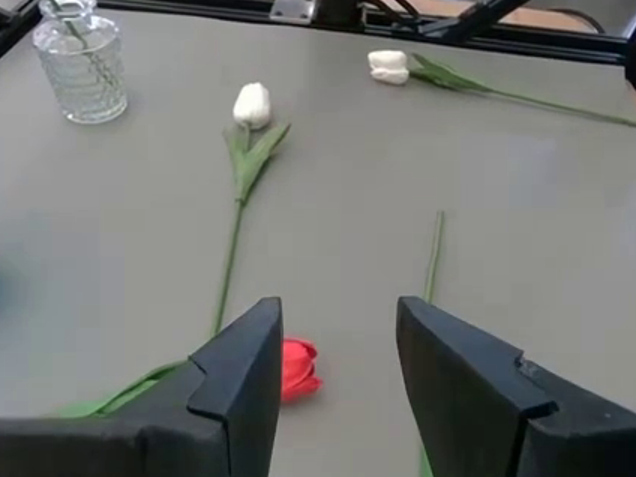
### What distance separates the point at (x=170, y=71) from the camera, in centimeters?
Close to 50.8 cm.

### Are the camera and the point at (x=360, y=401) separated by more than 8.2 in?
Yep.

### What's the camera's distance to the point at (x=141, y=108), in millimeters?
It's about 463 mm away.

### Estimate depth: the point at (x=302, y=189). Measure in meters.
The depth is 0.407 m.

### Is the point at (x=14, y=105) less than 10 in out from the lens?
Nope.

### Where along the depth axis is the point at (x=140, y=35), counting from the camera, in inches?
I'd say 21.8 in.

